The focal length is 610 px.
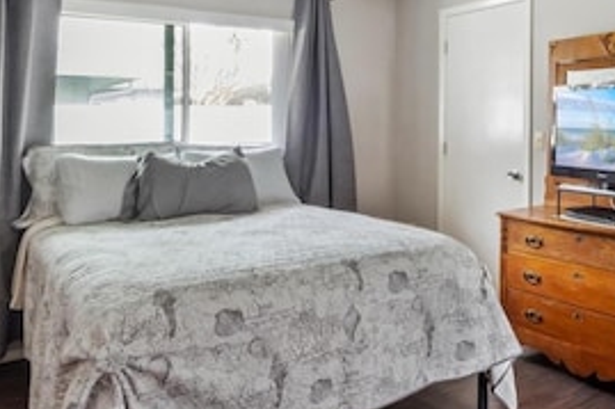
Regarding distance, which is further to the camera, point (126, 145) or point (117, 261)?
point (126, 145)

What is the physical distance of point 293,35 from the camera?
14.3 ft

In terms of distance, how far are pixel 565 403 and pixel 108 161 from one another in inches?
102

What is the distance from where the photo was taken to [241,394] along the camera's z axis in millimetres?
2067

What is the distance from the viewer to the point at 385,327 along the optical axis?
2.31 meters

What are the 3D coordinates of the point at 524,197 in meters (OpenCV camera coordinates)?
(1.40, -0.05, 3.80)

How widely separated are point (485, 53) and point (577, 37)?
81 cm

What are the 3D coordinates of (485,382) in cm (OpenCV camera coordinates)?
(76, 73, 260)

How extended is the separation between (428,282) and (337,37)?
2.66 meters

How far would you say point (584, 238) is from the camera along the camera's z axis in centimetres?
282

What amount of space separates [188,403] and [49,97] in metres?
2.30

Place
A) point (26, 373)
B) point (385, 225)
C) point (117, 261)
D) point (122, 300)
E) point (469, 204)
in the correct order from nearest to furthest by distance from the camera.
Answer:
1. point (122, 300)
2. point (117, 261)
3. point (385, 225)
4. point (26, 373)
5. point (469, 204)

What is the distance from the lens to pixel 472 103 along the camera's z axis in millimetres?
4136

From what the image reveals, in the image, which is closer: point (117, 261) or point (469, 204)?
point (117, 261)

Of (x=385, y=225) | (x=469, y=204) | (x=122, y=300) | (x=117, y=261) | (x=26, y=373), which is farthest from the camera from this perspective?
(x=469, y=204)

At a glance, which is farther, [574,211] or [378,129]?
[378,129]

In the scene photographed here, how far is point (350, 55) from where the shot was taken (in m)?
4.62

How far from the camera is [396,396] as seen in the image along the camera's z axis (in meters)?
2.33

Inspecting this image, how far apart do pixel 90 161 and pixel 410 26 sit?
2588 mm

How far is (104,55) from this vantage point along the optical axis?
12.7 ft

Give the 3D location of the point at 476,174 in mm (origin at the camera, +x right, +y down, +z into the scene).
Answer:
(1200, -220, 4172)

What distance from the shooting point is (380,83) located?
188 inches

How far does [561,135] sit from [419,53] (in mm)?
1713
